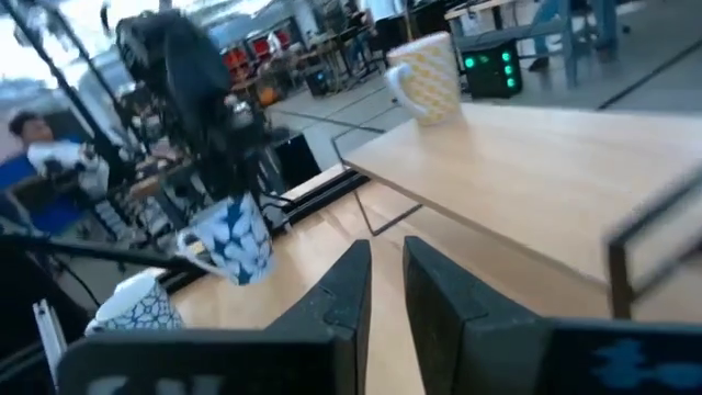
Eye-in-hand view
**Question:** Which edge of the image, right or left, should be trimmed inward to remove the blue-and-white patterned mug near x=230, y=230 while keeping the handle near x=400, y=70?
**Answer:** left

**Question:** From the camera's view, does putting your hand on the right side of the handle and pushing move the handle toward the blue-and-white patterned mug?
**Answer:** yes

